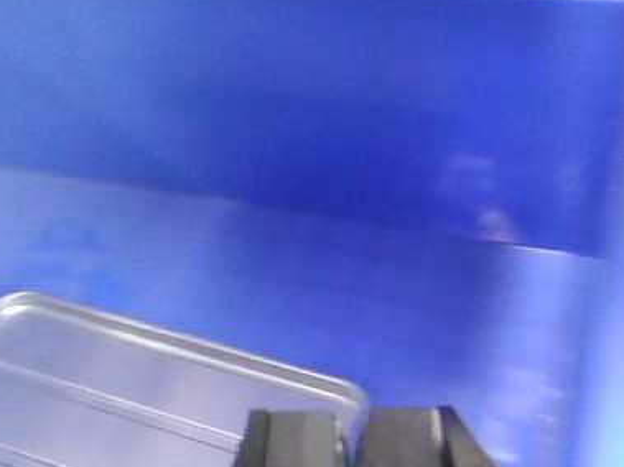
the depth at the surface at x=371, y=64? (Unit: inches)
16.7 inches
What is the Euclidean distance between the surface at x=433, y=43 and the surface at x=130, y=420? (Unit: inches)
9.9 inches
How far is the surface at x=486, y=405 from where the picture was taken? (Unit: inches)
16.9 inches
